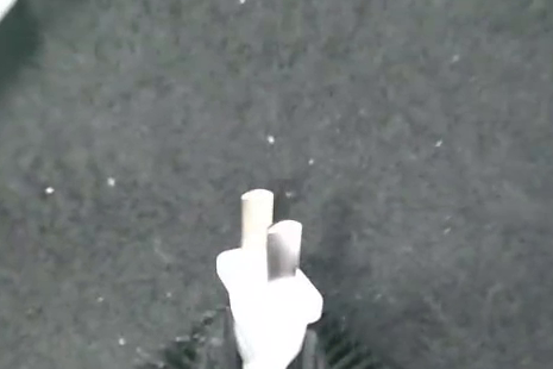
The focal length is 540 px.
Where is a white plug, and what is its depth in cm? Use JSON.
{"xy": [276, 301], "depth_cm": 11.0}
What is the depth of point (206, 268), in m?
0.12
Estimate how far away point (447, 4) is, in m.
0.10
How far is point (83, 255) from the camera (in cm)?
11.3
